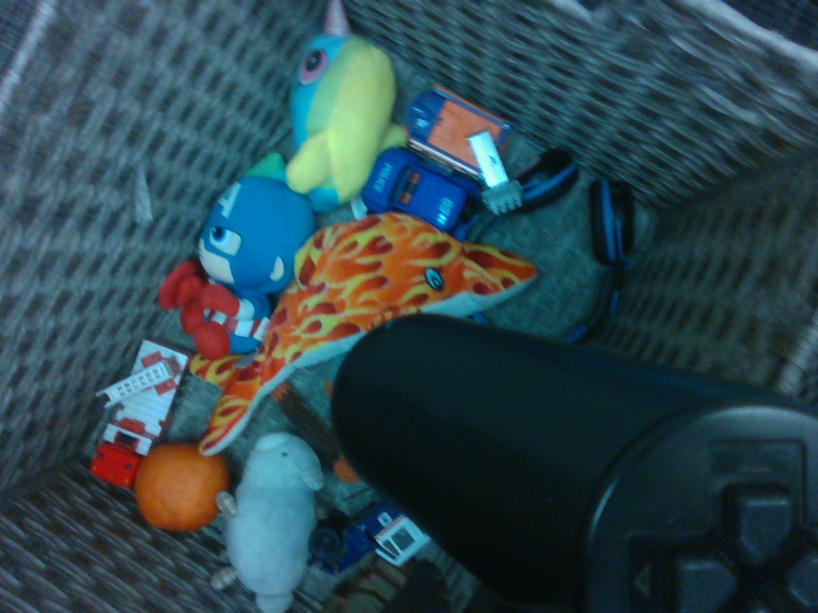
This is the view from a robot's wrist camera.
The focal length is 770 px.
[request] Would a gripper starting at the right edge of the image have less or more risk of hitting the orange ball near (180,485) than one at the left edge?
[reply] Less.
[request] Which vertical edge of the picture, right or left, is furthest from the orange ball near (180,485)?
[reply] Right.
